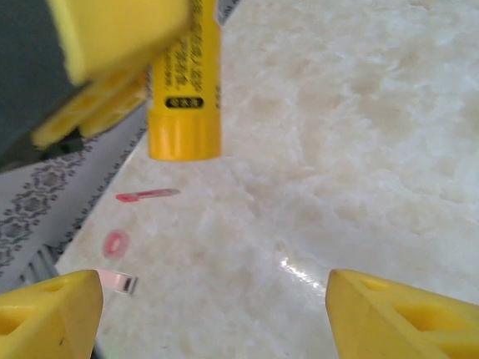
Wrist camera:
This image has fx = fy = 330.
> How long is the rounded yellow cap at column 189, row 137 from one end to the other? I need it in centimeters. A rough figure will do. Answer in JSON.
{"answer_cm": 2}
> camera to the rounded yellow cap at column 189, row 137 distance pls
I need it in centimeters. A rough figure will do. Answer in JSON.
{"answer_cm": 10}
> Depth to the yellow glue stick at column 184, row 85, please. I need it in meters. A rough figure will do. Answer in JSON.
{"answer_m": 0.10}
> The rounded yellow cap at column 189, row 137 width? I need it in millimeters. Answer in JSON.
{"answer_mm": 15}
